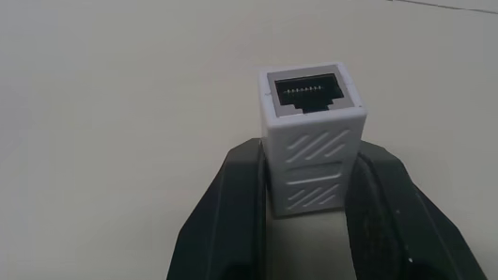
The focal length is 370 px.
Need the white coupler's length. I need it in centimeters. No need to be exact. 4 cm
